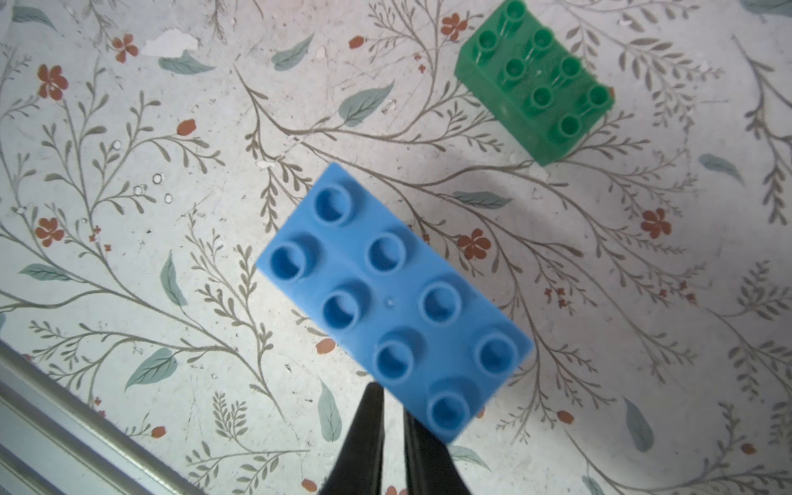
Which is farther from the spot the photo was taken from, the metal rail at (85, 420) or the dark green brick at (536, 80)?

The metal rail

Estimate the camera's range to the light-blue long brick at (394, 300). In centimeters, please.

Around 6.5 cm

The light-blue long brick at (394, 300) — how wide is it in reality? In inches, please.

Around 1.2 in

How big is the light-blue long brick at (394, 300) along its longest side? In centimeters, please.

Around 6.2 cm

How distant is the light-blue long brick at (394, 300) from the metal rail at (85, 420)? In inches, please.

Around 8.4 in

